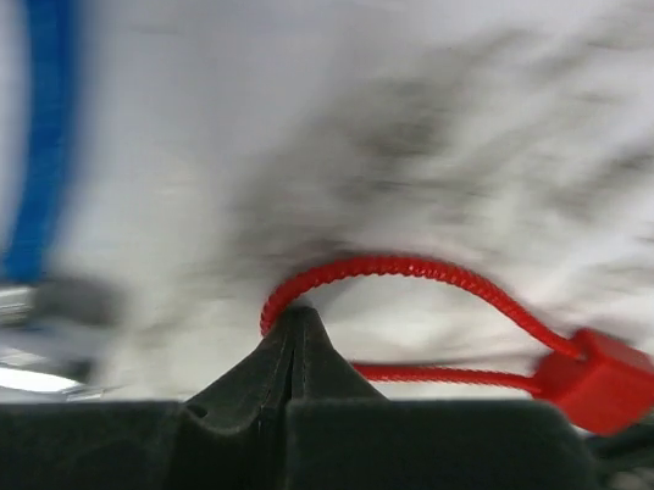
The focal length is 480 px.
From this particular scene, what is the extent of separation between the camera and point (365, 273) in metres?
0.132

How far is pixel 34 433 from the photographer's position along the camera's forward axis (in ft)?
0.105

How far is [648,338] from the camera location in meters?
0.172

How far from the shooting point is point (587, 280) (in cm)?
14.6

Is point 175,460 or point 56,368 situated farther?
point 56,368

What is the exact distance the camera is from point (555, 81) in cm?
9.9

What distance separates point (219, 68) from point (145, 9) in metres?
0.016

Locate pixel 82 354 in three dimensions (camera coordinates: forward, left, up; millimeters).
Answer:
(152, 79, -35)

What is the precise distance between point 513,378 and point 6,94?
174mm

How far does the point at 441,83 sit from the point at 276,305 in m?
0.074

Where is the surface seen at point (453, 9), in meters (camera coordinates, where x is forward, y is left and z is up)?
(0.088, -0.023, 0.043)

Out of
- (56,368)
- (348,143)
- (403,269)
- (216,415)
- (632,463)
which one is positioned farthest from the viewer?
(632,463)

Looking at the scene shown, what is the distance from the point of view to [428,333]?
159 millimetres

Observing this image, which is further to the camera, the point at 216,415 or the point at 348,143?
the point at 348,143

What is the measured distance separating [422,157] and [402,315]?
0.058 m

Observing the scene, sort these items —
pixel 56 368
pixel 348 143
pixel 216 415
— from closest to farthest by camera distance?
pixel 216 415 → pixel 348 143 → pixel 56 368

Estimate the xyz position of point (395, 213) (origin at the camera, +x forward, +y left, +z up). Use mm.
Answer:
(121, -17, 8)

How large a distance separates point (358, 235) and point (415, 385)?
8.7 centimetres

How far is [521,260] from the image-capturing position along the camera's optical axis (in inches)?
5.38

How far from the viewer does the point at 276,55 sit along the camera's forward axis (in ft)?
0.298

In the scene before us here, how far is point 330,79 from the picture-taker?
0.312 ft

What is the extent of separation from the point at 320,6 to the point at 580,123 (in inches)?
2.48
